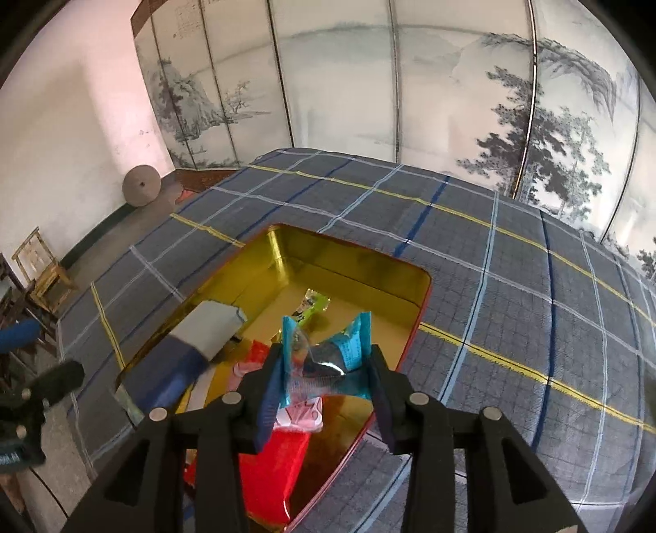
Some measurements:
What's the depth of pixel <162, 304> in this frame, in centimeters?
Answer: ~26.7 cm.
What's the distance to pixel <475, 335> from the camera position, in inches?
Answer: ~7.9 in.
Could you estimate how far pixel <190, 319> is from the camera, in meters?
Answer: ~0.177 m.
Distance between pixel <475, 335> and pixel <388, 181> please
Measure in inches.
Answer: ~12.5 in.
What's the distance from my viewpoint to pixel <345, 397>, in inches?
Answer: ~7.1 in.
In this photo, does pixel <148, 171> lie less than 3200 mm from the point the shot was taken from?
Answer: Yes.
